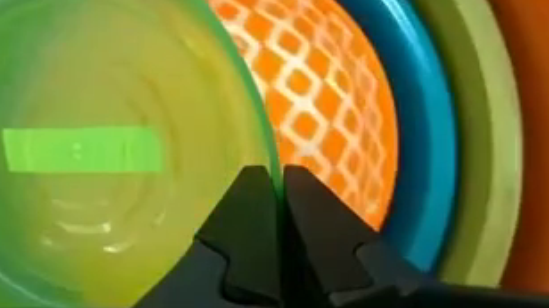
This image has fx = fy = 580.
(1) Are the camera and point [109, 162] separated by more than 8 centimetres?
A) Yes
B) No
Solution: A
(2) what's the real distance point [109, 162] to point [180, 223]
A) 2.3 centimetres
B) 1.2 centimetres
Solution: A
(3) What distance is point [127, 264] from the camera at?
A) 14.5 centimetres
B) 10.0 centimetres
C) 30.6 centimetres
D) 21.1 centimetres
Solution: A
